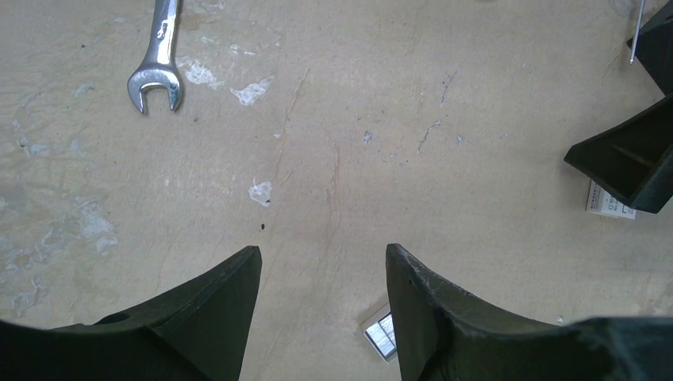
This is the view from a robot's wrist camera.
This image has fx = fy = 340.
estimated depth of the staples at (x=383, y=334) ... 9 inches
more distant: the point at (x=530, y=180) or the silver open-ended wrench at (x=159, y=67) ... the point at (x=530, y=180)
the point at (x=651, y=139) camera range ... 8 inches
